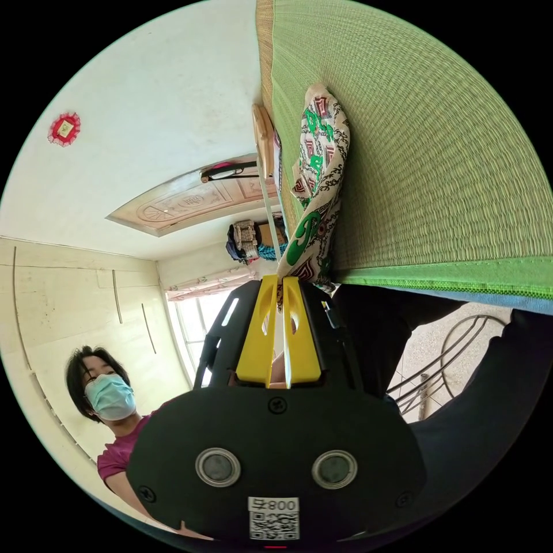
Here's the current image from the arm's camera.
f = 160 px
So how far away from us is the spot at pixel (297, 344) in this picture? Use mm.
72
the spot at pixel (252, 223) vs the spot at pixel (182, 383), which is further away
spot at pixel (182, 383)
From the camera's point of view, is the spot at pixel (203, 296) more than 1700 mm away? Write 1 for yes and 0 for no.
1
